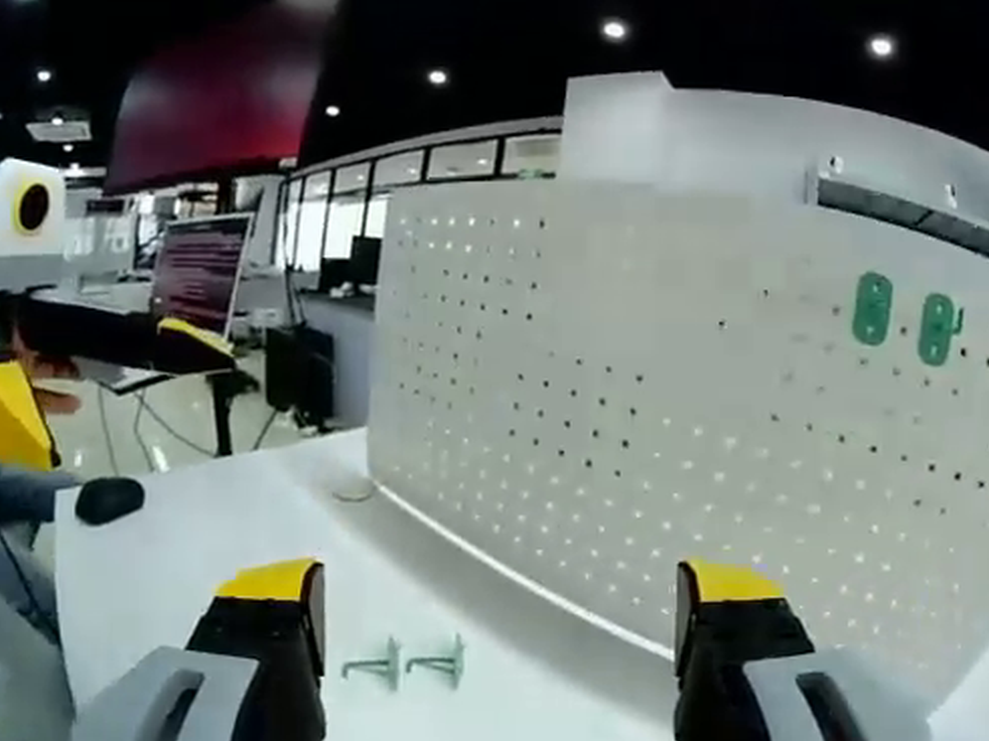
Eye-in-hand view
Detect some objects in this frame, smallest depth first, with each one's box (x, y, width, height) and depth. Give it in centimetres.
- green hook: [340, 636, 61, 55], 25.3 cm
- green hook: [405, 636, 60, 53], 26.3 cm
- computer monitor: [151, 213, 101, 123], 66.4 cm
- computer monitor: [318, 258, 32, 36], 274.2 cm
- computer monitor: [348, 236, 35, 50], 277.0 cm

